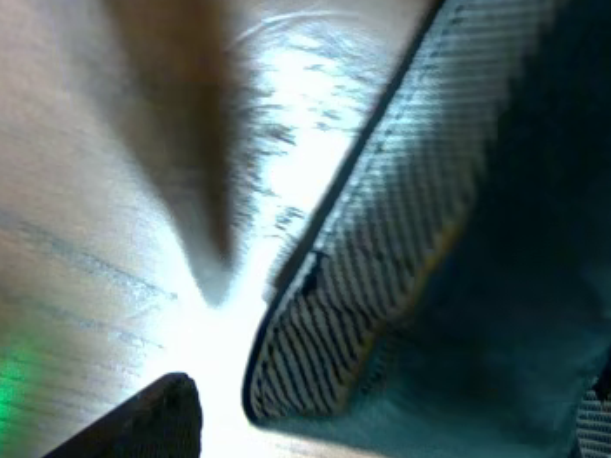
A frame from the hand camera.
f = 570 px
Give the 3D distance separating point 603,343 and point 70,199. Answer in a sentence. Measured in 3D, the distance from point 603,343 to point 70,199 is 9.6 cm.
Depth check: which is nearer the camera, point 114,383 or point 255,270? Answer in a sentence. The nearer to the camera, of point 114,383 and point 255,270, is point 255,270.
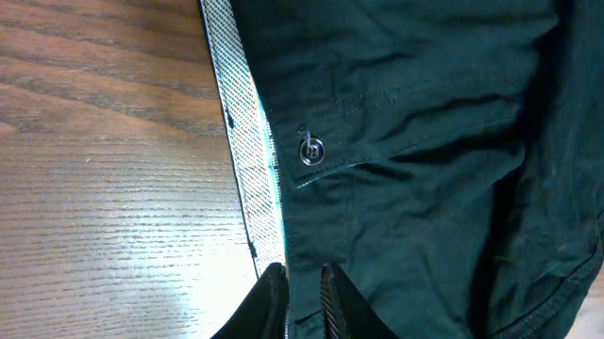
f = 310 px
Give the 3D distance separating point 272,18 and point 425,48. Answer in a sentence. Measured in 3D, the distance from point 272,18 to point 425,48 is 9.8 cm.
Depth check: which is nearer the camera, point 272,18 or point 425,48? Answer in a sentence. The nearer to the camera, of point 272,18 and point 425,48, is point 272,18.
